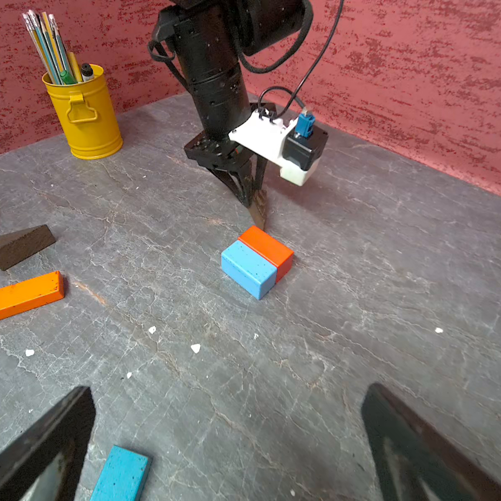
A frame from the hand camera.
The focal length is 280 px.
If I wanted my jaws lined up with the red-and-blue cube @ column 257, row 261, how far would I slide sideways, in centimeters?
3.4 cm right

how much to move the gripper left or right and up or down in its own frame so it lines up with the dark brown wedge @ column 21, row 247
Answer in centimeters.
24.5 cm left, 6.5 cm down

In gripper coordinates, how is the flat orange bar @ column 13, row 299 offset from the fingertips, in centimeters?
22.0 cm left, 9.0 cm down, 17.3 cm forward

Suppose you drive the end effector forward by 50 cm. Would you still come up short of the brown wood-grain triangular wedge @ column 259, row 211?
no

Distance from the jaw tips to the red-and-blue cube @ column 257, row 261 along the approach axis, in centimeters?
20.0 cm

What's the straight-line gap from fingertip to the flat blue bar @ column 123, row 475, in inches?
6.3 in

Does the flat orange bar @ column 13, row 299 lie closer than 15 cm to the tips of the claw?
no

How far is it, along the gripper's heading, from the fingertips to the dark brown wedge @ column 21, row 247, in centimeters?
23.4 cm

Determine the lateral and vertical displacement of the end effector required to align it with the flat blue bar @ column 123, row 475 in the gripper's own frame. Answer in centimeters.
7.1 cm left, 13.5 cm down

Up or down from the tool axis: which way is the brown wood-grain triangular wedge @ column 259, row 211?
down

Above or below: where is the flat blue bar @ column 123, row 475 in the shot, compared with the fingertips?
below

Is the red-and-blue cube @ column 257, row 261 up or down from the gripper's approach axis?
down

